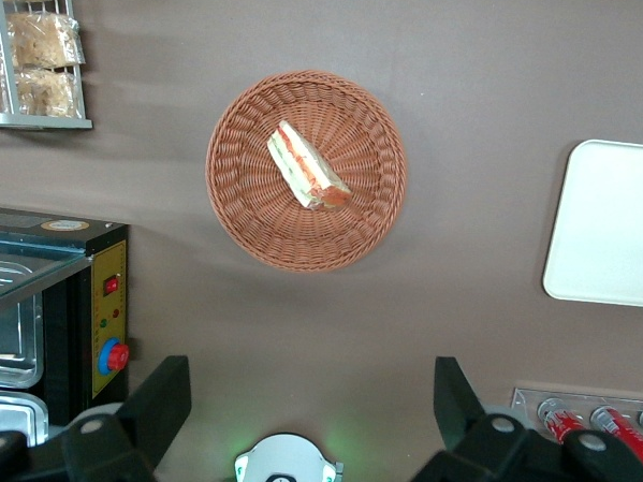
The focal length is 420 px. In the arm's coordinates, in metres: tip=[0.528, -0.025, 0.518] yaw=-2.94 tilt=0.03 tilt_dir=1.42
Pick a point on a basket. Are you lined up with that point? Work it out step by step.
Basket: at (306, 172)
Going straight down, the gripper lands at: (340, 200)
Offset right in the image ≈ -0.042 m
Offset up in the image ≈ 0.051 m
Image right, in the arm's axes = (cos(yaw), sin(yaw)) = (cos(-2.94), sin(-2.94)) = (-0.980, -0.200)
Image up, in the arm's axes = (-sin(yaw), cos(yaw)) = (0.200, -0.980)
Move = offset right * image right + offset up * image up = -0.042 * (-0.980, -0.200) + 0.051 * (0.200, -0.980) = (0.051, -0.042) m
Goal = tip + move = (0.528, -0.025) + (0.051, -0.042) = (0.579, -0.067) m
Length of the move = sqrt(0.051^2 + (-0.042)^2) = 0.066 m
Lined up (within 0.02 m)? 0.066 >= 0.02, so no
